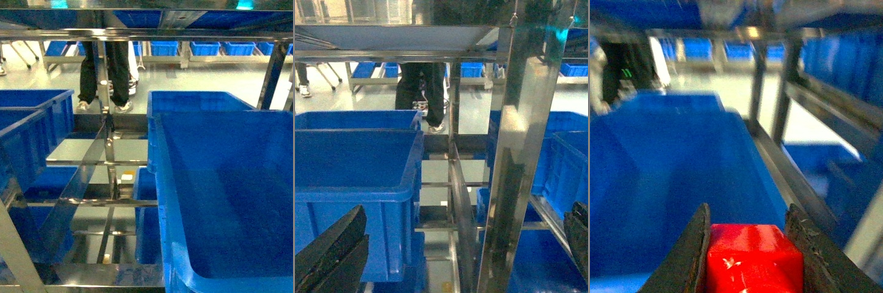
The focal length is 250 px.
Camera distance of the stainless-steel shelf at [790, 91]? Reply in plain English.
91.7 cm from the camera.
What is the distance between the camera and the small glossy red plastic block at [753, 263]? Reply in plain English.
7.2 cm.
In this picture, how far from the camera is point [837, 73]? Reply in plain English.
Maybe 76.2 cm.
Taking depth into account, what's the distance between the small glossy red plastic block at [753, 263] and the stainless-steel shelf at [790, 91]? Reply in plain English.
~89.8 cm
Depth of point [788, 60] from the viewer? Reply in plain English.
Around 90.7 cm.
